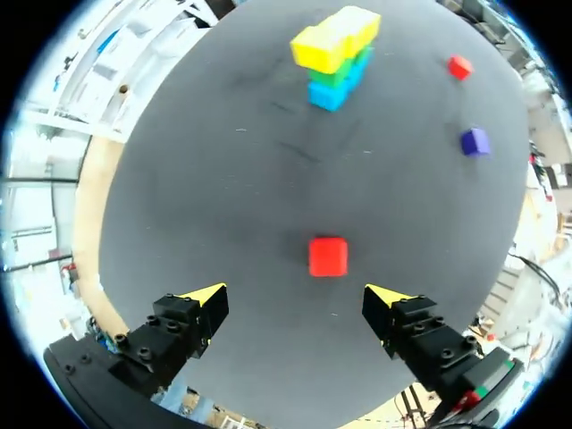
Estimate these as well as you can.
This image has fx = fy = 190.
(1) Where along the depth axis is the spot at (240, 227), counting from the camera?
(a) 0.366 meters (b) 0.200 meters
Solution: (b) 0.200 meters
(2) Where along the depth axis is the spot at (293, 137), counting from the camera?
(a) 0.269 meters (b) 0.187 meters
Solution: (b) 0.187 meters
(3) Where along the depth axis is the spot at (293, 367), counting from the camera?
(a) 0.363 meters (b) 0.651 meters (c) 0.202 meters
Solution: (c) 0.202 meters
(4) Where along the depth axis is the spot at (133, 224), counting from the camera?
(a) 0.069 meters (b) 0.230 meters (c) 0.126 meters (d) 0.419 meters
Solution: (b) 0.230 meters
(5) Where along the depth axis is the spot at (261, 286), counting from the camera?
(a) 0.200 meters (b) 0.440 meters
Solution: (a) 0.200 meters
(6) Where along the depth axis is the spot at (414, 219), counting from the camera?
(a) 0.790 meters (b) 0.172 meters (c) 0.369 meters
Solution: (b) 0.172 meters
